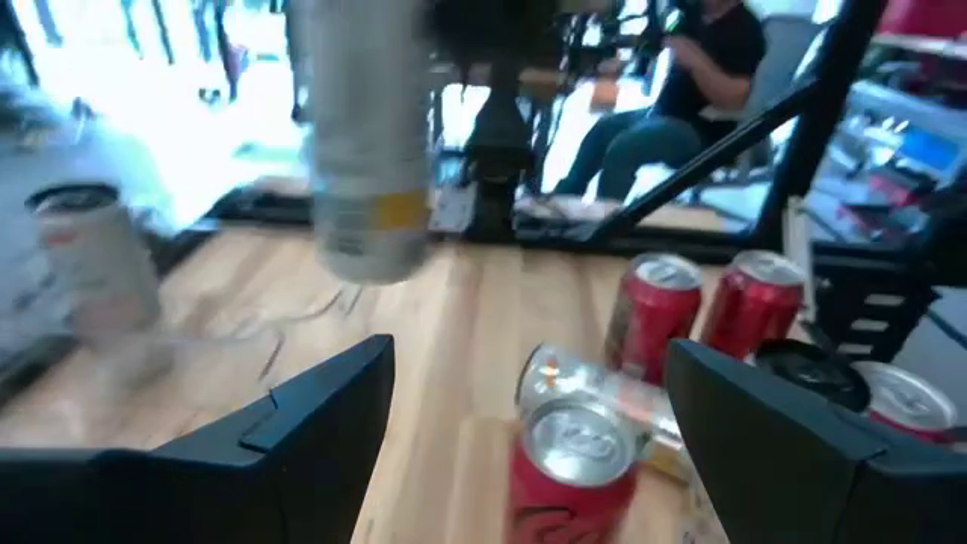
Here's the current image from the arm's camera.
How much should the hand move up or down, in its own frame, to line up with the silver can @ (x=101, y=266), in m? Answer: down by 0.057
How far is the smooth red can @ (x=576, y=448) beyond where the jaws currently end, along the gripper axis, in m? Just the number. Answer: 0.095
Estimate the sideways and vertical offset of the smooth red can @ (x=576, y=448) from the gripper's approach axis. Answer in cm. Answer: right by 3.2 and down by 10.1
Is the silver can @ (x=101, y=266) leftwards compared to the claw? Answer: yes
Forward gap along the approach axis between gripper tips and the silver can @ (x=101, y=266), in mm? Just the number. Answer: 233
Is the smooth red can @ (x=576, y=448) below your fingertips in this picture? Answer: yes
